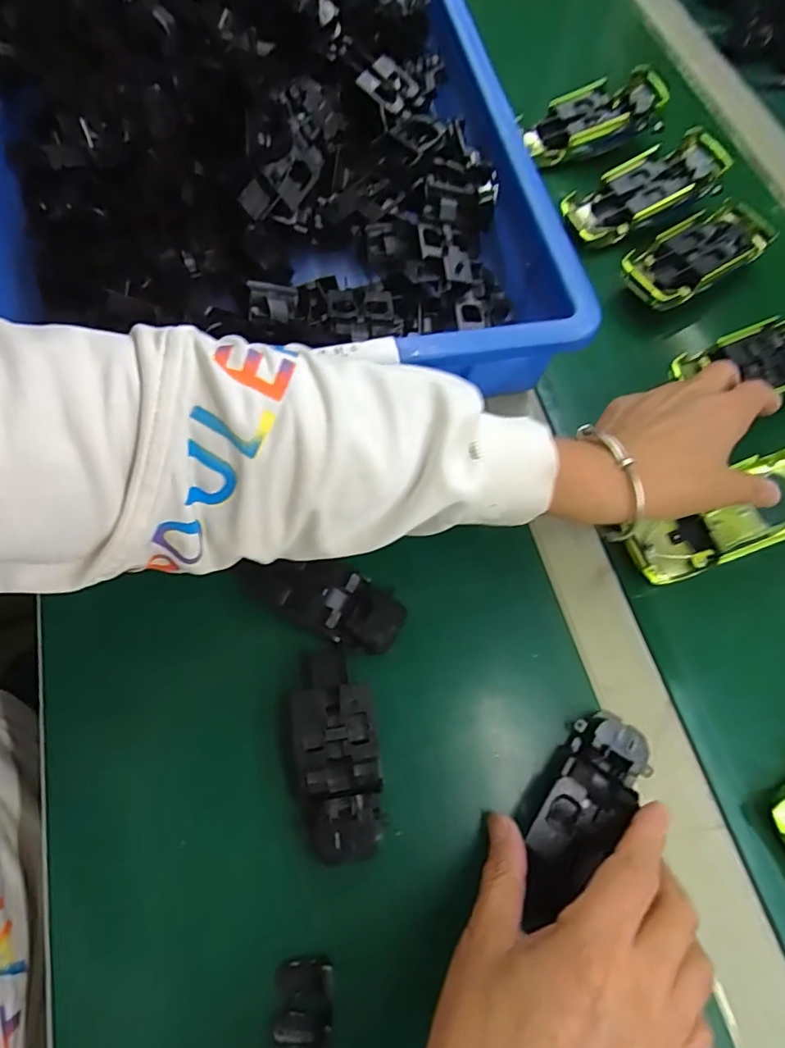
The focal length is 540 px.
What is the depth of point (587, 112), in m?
0.481
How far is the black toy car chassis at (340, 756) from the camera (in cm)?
28.6
